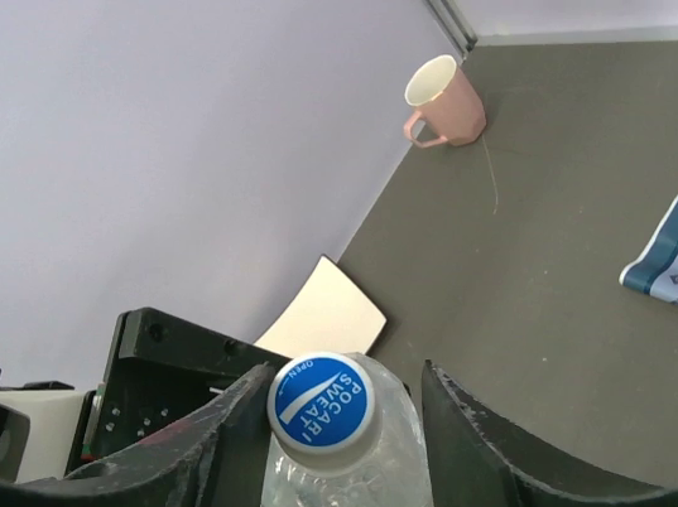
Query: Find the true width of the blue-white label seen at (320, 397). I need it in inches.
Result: roughly 1.0 inches
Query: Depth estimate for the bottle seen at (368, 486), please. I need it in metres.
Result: roughly 0.158 metres
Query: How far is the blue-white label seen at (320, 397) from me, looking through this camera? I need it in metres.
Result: roughly 0.131 metres
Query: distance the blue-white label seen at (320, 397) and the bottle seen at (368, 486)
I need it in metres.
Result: roughly 0.045 metres
